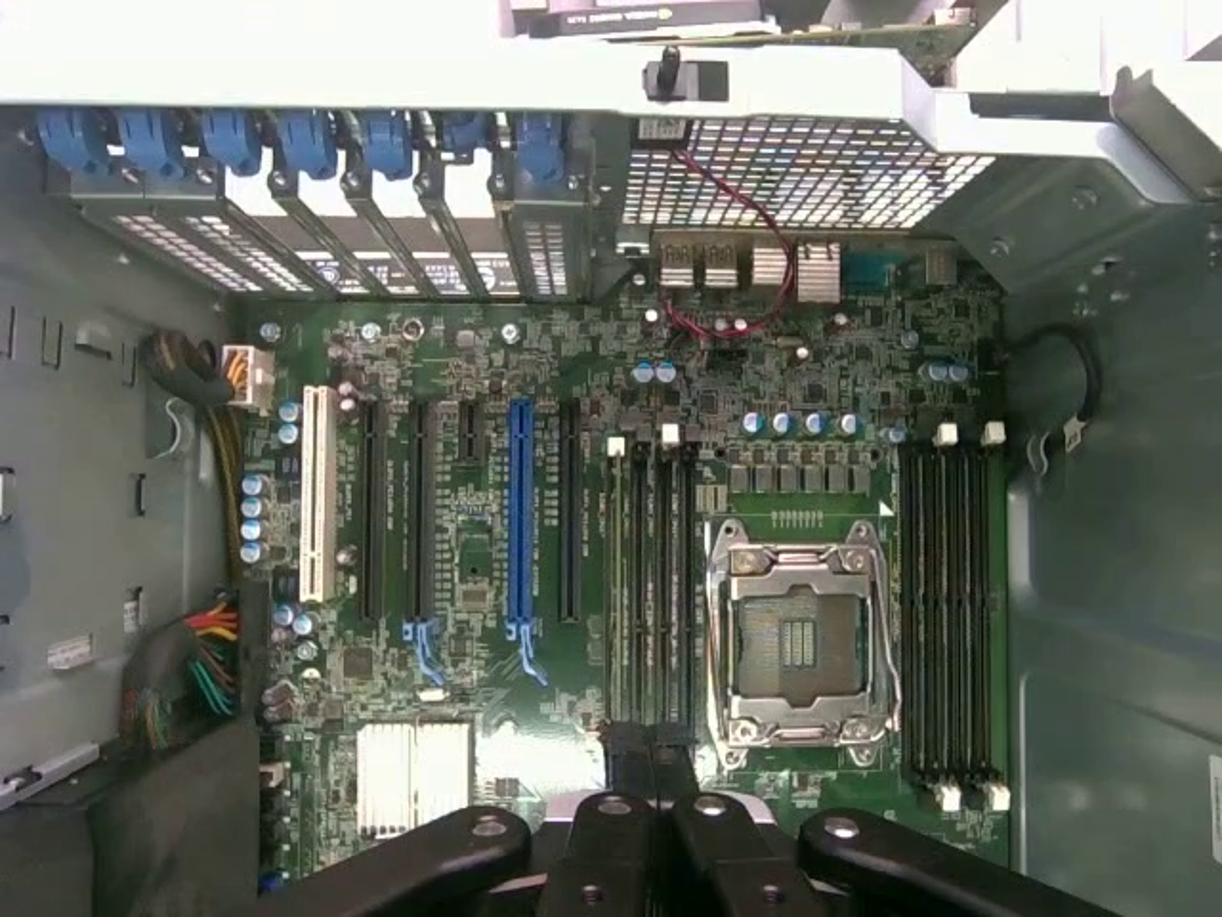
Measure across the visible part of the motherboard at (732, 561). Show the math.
Actual size ≈ 31.7 cm
Edges: (250, 572), (1004, 556)
Apparent size = √((1004 - 250)² + (572 - 556)²) = 754 px
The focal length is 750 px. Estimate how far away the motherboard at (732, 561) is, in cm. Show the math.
Depth = focal length × actual size / apparent size = 750 × 31.7 / 754 = 31.5 cm
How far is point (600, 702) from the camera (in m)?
0.311
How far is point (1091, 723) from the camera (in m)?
0.269
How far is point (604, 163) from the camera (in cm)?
22.6
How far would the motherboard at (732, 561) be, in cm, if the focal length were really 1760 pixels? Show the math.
Depth = focal length × actual size / apparent size = 1760 × 31.7 / 754 = 74.0 cm
